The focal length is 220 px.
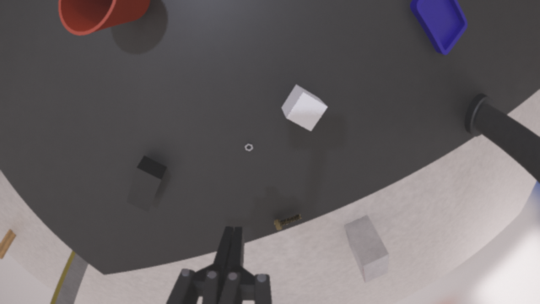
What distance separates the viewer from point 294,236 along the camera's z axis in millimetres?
1436

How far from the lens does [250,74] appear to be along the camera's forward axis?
0.25 m

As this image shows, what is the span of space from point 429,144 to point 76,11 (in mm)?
529

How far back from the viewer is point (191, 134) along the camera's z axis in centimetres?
28.1

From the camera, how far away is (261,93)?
0.26 metres

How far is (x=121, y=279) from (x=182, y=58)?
239.2 centimetres

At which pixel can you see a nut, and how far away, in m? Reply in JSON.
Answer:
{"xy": [248, 149], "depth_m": 0.298}

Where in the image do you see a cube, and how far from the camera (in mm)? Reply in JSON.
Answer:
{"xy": [303, 108], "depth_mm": 244}

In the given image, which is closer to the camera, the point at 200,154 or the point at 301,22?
the point at 301,22

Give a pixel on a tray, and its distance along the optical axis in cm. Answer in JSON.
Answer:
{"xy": [441, 21], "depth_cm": 22.3}

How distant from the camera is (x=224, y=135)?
0.943 ft

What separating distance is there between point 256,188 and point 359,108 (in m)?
0.19

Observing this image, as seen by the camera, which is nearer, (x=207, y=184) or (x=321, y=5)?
(x=321, y=5)

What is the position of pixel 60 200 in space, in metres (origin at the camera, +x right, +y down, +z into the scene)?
(-0.429, 0.099, 0.310)

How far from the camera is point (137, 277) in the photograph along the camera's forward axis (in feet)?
5.26

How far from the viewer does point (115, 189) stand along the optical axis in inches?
12.26

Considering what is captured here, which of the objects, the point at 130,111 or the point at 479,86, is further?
the point at 479,86

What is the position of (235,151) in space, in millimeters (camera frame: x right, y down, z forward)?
(-46, -1, 302)

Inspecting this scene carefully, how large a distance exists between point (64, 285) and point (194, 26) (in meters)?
1.44

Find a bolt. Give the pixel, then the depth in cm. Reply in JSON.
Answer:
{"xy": [285, 221], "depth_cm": 37.0}

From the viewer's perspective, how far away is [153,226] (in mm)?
363
